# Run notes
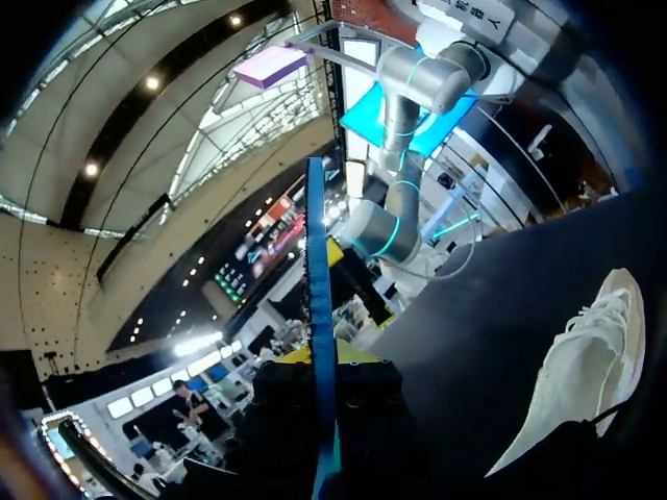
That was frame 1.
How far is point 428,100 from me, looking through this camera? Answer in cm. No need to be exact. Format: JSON {"estimate_cm": 33}
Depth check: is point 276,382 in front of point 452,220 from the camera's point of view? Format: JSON {"estimate": true}
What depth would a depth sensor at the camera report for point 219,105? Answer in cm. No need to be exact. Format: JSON {"estimate_cm": 351}
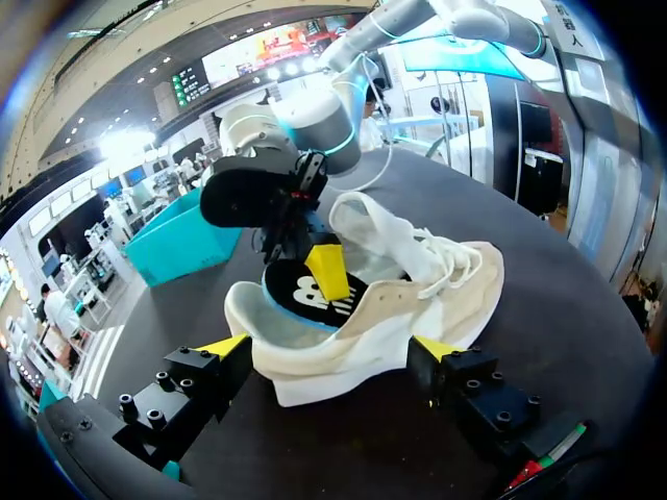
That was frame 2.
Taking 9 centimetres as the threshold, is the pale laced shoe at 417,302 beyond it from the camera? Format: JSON {"estimate": true}
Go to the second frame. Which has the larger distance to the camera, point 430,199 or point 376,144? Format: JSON {"estimate": "point 376,144"}
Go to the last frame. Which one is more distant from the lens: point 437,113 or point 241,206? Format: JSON {"estimate": "point 437,113"}
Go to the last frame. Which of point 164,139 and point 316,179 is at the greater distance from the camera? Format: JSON {"estimate": "point 164,139"}
